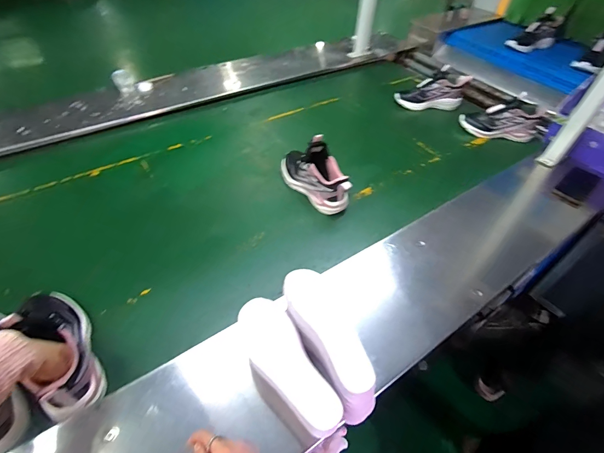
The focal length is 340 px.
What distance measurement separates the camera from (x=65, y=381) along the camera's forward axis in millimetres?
471

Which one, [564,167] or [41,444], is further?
[564,167]

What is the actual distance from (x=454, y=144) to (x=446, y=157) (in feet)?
0.35

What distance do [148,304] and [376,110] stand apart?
970 mm

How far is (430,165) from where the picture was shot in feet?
3.19

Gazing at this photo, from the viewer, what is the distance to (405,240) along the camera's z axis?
74.7cm

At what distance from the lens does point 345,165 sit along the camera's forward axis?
38.03 inches

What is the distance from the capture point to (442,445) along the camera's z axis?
1052mm

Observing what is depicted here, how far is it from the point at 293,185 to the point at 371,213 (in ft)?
0.72

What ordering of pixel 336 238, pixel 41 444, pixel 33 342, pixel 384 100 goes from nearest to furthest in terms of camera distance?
pixel 33 342, pixel 41 444, pixel 336 238, pixel 384 100

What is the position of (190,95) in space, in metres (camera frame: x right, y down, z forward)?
(-0.391, -0.461, 1.193)

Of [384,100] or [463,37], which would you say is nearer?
[384,100]

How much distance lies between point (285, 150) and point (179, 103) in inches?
16.70

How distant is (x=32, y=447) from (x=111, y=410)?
10.6 cm

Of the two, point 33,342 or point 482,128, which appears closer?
point 33,342

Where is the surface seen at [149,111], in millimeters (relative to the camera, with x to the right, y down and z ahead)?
(-496, -377, 1112)

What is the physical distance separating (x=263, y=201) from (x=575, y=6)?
1.55 m

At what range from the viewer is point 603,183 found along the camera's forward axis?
3.108ft

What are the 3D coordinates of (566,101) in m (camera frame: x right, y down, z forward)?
(0.762, -0.360, 0.960)

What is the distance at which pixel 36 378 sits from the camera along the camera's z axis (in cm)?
44.7

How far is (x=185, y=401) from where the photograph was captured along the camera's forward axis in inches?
20.35

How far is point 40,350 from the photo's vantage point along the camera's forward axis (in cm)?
44.4

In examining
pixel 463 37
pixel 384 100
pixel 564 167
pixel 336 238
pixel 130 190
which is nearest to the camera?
pixel 336 238
